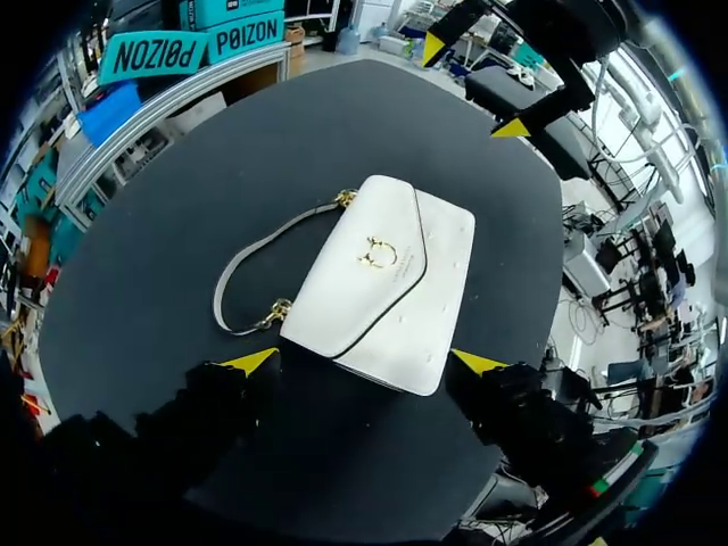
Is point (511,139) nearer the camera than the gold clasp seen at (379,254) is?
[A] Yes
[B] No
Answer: [B] No
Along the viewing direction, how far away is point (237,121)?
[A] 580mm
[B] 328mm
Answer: [B] 328mm
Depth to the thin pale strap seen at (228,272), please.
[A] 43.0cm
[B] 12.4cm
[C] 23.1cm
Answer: [C] 23.1cm
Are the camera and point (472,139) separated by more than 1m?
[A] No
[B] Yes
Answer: [A] No
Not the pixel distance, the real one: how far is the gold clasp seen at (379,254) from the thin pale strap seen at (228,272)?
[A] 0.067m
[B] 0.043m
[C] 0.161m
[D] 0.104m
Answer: [C] 0.161m
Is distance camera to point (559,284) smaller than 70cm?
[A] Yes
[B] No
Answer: [A] Yes
